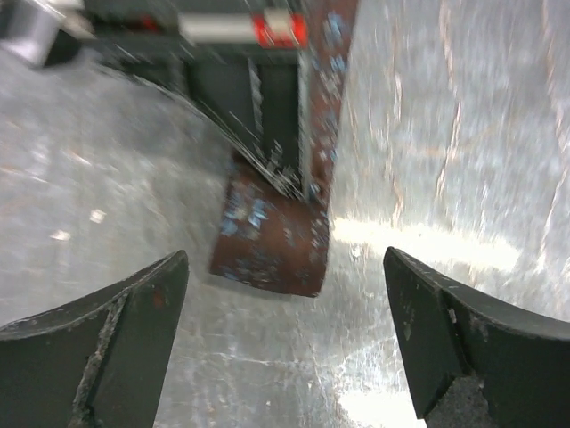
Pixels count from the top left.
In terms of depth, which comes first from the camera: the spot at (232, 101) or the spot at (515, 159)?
the spot at (232, 101)

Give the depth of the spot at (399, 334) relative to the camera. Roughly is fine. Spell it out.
thirteen centimetres

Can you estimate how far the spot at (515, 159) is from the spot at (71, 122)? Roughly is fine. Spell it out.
thirty centimetres

